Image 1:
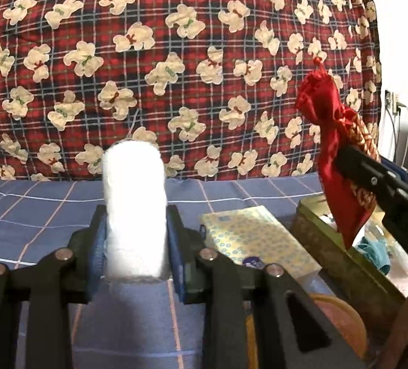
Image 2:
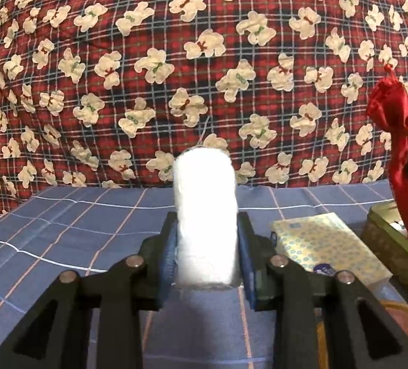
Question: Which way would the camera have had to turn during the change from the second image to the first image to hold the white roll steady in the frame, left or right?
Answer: left

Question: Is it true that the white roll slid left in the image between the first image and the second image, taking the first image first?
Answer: no

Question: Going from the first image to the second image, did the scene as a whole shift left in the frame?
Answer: no

